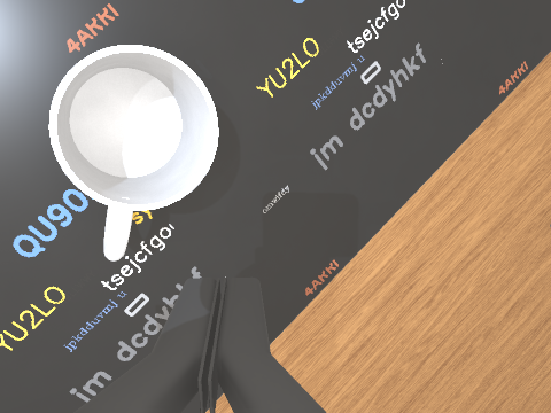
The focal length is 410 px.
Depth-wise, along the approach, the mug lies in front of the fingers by 169 millimetres.
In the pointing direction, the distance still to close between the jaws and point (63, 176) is 155 millimetres.
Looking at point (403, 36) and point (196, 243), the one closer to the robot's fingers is point (196, 243).
